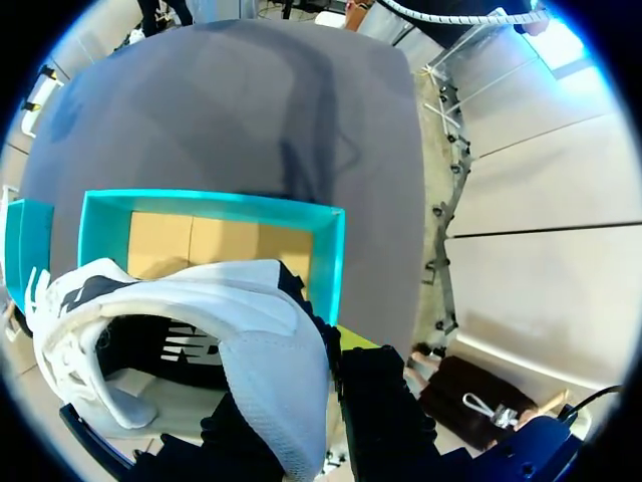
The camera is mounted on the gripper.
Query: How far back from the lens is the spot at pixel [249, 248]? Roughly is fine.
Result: 33 cm from the camera.
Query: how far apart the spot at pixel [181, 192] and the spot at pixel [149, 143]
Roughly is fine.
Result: About 27 cm.
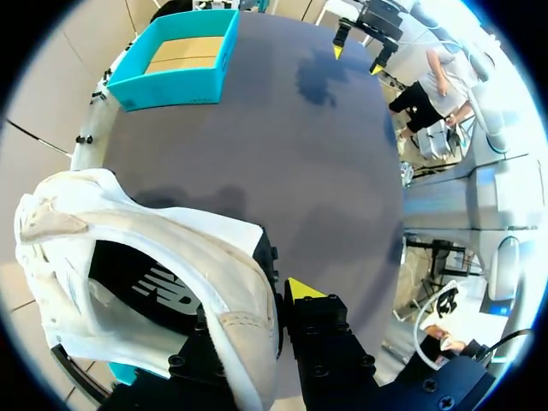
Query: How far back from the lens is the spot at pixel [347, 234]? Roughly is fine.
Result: 47 cm from the camera.
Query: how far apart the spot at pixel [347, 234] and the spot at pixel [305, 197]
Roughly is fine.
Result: About 16 cm.
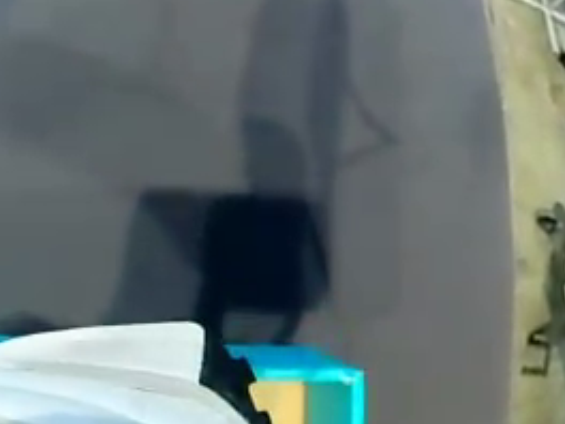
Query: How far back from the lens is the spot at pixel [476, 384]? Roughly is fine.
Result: 43 cm from the camera.
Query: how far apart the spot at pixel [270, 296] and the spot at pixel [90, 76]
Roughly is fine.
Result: About 29 cm.
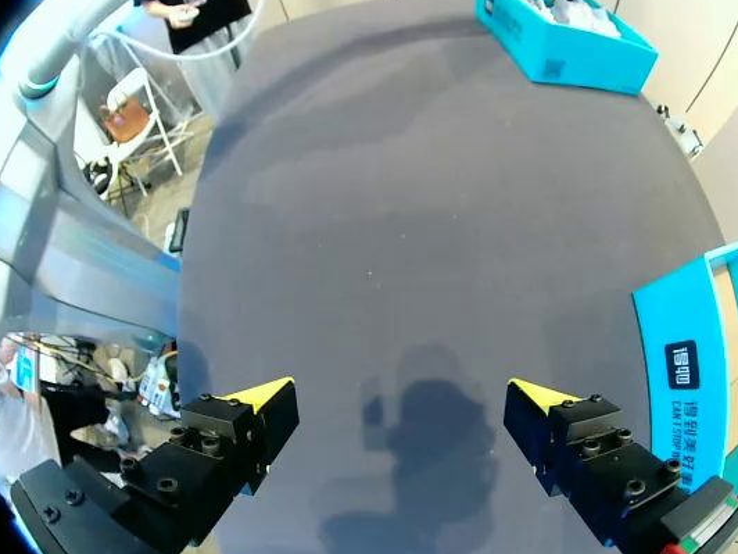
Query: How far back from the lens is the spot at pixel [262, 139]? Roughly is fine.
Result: 46 cm from the camera.
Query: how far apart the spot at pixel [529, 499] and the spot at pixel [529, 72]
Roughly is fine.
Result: About 67 cm.
